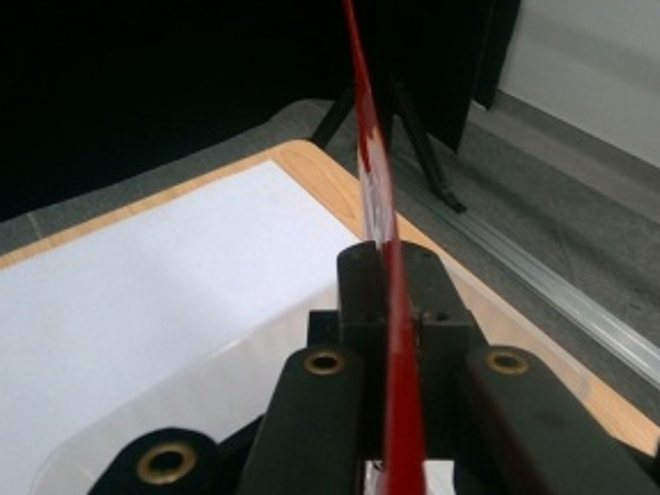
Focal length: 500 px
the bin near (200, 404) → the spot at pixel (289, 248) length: 8 inches.
